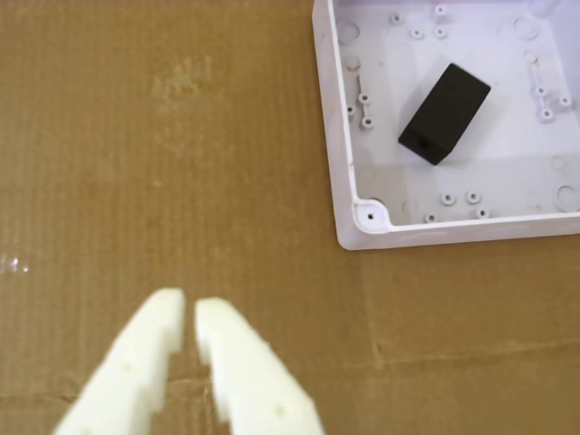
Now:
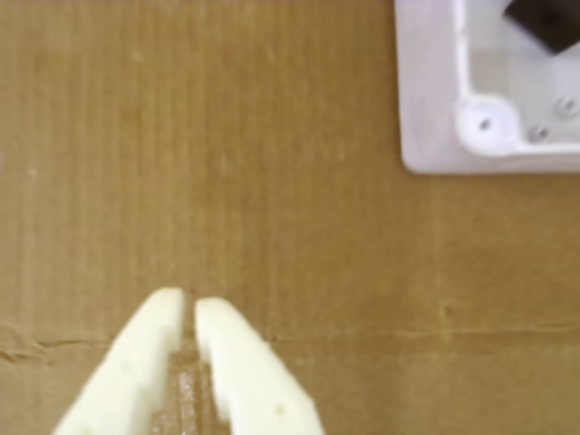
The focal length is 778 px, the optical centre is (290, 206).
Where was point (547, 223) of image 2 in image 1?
[447, 282]
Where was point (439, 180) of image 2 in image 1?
[367, 255]
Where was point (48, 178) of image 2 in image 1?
[97, 269]
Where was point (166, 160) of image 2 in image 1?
[177, 252]
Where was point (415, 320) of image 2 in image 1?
[355, 353]
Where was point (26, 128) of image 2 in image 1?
[83, 236]
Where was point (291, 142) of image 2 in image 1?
[263, 235]
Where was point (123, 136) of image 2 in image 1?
[148, 237]
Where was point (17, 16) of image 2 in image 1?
[76, 163]
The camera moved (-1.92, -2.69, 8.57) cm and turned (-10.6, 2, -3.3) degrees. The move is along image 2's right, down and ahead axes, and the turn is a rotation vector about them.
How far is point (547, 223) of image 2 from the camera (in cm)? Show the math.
In image 1: (447, 282)
Lens distortion: small
Corrected for the turn = (447, 282) rotated by (10.6, -2, 3.3) degrees = (418, 146)
Shift in x = 418 - 547 = -129 px
Pixels from centre = 418 - 290 = 128 px
Depth = (focal length * move right - pixels from centre * move ahead) / shift = (778 * (-1.92) - 128 * 8.57) / (-129) = (-1493.76 - 1096.96) / (-129) = -2590.72 / (-129) = 20.1 cm
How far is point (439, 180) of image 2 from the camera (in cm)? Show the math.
In image 1: (367, 255)
Lens distortion: small
Corrected for the turn = (367, 255) rotated by (10.6, -2, 3.3) degrees = (341, 114)
Shift in x = 341 - 439 = -98 px
Pixels from centre = 341 - 290 = 51 px
Depth = (focal length * move right - pixels from centre * move ahead) / shift = (778 * (-1.92) - 51 * 8.57) / (-98) = (-1493.76 - 437.07) / (-98) = -1930.83 / (-98) = 19.7 cm
